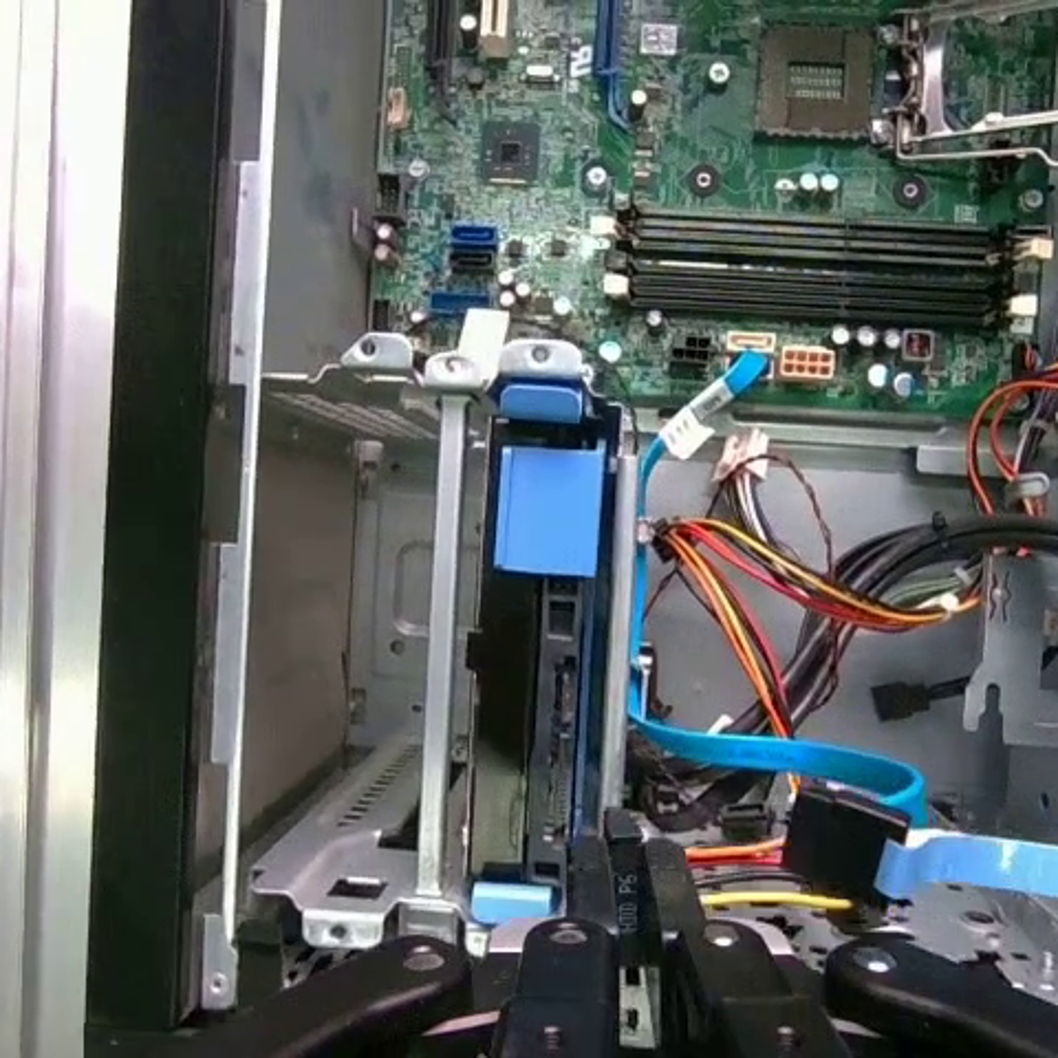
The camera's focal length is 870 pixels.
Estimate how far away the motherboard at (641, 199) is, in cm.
31.7
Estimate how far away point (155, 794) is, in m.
0.17
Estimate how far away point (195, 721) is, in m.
0.17
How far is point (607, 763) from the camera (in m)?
0.19
